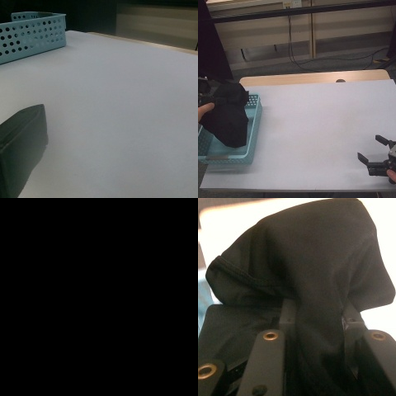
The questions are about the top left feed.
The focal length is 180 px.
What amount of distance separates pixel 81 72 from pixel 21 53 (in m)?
0.18

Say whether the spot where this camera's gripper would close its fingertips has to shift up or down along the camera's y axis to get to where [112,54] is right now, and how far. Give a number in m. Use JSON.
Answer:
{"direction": "up", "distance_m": 0.115}

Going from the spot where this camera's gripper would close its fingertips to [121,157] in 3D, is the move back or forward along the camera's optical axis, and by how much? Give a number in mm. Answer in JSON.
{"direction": "forward", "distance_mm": 71}

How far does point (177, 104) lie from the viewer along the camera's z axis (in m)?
0.25

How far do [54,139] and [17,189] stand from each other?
147 millimetres

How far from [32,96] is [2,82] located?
9.7 cm

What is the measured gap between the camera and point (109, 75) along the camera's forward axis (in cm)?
34.5

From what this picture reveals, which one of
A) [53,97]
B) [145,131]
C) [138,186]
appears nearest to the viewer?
[138,186]

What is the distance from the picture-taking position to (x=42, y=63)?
422 mm

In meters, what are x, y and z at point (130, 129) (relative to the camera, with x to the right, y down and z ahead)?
(0.039, 0.037, 0.215)

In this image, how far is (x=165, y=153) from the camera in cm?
18.1

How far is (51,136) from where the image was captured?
0.22m

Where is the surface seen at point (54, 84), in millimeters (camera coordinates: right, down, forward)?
(-78, -26, 328)

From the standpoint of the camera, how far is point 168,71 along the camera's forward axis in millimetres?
342

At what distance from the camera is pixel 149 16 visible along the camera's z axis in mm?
1511

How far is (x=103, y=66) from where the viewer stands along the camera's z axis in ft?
1.26

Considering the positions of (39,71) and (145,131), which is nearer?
(145,131)

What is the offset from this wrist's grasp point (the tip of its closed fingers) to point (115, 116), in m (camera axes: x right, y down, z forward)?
(0.004, 0.017, 0.127)

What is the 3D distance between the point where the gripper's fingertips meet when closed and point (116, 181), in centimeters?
8.4

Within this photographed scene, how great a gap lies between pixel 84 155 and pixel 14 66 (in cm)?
31.3

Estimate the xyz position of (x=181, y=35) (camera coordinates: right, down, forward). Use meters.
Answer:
(0.666, -0.513, 1.395)

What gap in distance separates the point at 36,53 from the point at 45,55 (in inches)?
1.11

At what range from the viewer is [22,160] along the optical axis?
0.229 ft

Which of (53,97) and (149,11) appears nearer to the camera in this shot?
(53,97)

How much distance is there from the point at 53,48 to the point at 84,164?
396mm

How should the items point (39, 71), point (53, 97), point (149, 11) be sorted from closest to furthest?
point (53, 97)
point (39, 71)
point (149, 11)

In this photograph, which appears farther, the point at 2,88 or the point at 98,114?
the point at 2,88
